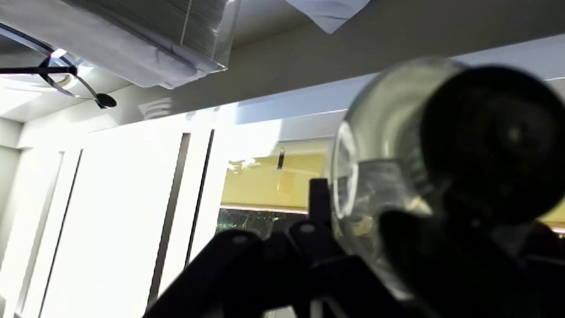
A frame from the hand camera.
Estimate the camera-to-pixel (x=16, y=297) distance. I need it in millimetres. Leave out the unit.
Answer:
1739
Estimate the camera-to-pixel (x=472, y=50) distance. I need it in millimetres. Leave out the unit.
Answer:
417
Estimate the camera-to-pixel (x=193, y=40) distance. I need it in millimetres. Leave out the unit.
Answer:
376
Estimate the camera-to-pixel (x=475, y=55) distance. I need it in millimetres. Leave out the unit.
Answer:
420
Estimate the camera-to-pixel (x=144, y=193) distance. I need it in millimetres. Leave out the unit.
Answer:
1266
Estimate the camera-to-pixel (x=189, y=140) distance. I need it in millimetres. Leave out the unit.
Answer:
1077
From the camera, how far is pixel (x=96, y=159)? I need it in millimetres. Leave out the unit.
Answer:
1631
